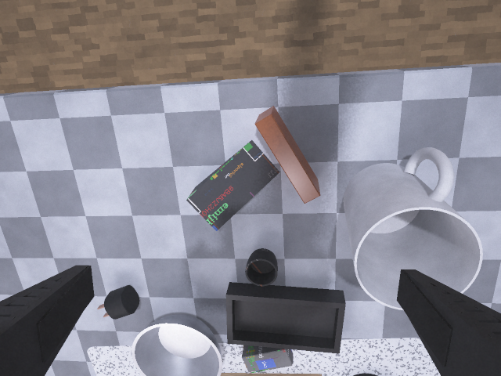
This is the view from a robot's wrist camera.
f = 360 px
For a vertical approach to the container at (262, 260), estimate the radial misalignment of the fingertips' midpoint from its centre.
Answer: 16.3 cm
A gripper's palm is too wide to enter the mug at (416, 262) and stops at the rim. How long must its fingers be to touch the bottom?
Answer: 10.9 cm
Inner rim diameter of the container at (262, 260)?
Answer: 3.1 cm
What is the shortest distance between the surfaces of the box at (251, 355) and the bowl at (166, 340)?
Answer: 2.5 cm
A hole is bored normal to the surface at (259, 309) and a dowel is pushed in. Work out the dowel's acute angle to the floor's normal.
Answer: 0°
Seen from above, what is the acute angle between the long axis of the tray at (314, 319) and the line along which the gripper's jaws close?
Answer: 1°
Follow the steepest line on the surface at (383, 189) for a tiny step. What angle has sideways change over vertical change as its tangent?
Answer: 3°
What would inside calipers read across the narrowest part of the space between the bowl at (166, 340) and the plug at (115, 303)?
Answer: 2.2 cm
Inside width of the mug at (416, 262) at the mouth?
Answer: 8.5 cm
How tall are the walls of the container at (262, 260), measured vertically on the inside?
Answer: 1.9 cm
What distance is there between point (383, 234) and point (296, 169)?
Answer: 12.9 cm
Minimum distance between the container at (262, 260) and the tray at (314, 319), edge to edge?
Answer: 1.6 cm
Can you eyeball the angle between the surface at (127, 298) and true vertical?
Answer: 0°
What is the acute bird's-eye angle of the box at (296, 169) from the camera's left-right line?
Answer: 58°
